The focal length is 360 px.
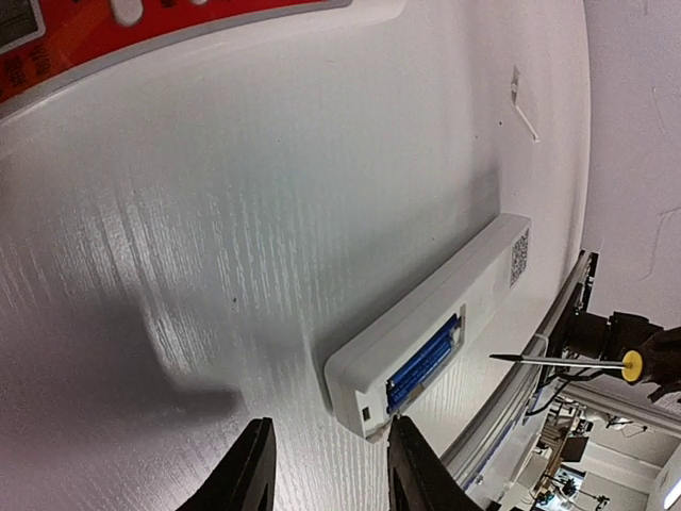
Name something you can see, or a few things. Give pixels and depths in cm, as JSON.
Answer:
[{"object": "counter", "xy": [213, 213], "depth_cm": 8.0}, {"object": "remote", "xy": [436, 303], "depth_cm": 13.3}]

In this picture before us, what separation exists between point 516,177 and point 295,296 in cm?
18.0

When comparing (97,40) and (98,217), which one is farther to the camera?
(98,217)

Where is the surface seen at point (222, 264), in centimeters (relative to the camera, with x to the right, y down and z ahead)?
(-2.6, 0.4, 8.4)

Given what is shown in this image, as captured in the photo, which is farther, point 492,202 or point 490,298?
point 492,202

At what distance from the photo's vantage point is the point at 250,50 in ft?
0.250

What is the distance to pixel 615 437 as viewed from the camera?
11.585ft

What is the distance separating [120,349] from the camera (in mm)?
69

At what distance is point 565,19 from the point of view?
0.935 ft

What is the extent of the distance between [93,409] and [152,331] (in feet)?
0.081

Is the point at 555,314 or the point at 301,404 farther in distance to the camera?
the point at 555,314

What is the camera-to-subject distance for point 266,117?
0.275ft

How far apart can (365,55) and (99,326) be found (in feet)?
0.339

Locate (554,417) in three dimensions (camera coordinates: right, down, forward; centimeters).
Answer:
(198.7, 149.5, 255.4)

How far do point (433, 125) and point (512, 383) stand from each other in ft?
0.960

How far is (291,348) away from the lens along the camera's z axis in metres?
0.105

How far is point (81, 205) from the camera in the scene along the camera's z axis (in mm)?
59

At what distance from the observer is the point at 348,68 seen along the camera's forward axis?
0.098m
